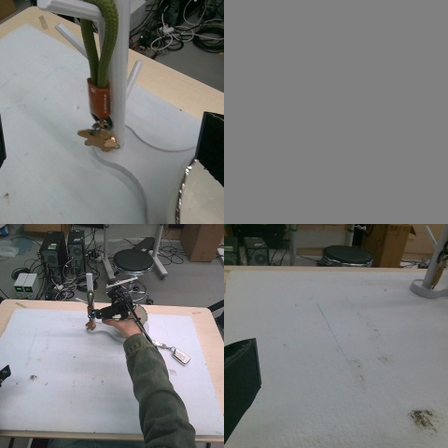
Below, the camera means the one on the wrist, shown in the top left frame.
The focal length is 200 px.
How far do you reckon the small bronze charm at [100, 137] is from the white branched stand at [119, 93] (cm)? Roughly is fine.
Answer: It's about 7 cm.
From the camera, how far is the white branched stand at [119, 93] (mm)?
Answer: I'd estimate 169 mm.
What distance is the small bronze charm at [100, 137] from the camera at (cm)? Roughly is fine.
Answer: It's about 22 cm away.
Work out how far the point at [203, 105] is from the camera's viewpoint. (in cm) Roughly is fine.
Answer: Depth: 33 cm.
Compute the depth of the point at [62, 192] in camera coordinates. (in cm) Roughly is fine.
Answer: 24 cm, roughly.
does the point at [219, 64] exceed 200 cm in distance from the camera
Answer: No.
